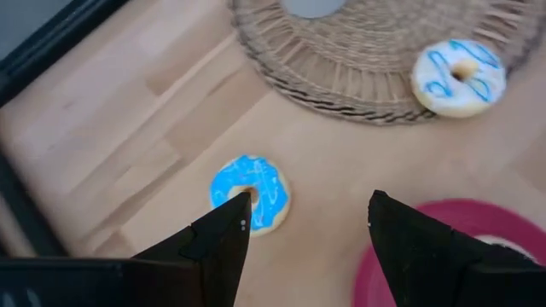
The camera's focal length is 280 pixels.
Q1. If you tore the picture into two strips with a vertical tear separating the blue-iced donut @ [251, 175] from the white donut @ [459, 72], which strip would the white donut @ [459, 72] be on, the left or right strip? Format: JSON
A1. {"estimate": "right"}

Q2. Which of the blue-iced donut @ [251, 175] or the white donut @ [459, 72] leaves more empty space between itself and the bottom of the image? Format: JSON
A2. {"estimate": "the white donut"}

Q3. Does a tool sliding straight from the blue-iced donut @ [251, 175] to the white donut @ [459, 72] move toward the image's right edge? Format: JSON
A3. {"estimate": "yes"}

